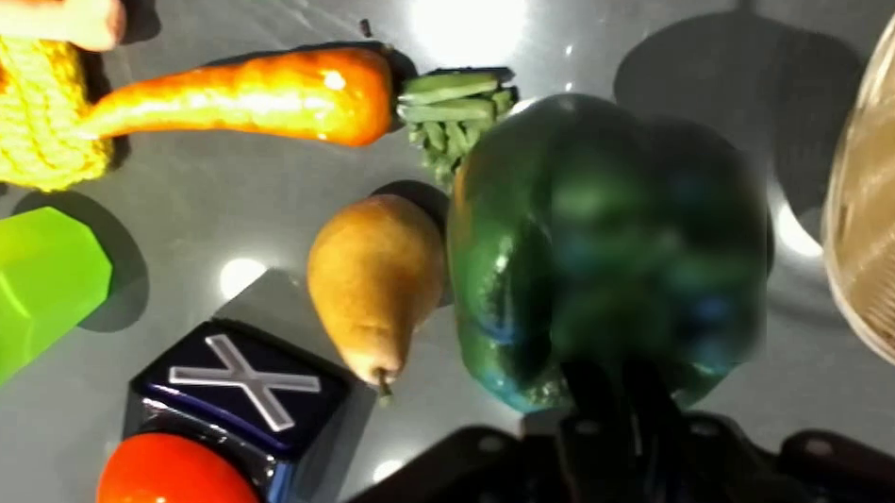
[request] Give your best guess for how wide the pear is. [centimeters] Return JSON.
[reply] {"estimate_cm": 5.9}
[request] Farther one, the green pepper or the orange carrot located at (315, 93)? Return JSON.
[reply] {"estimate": "orange carrot"}
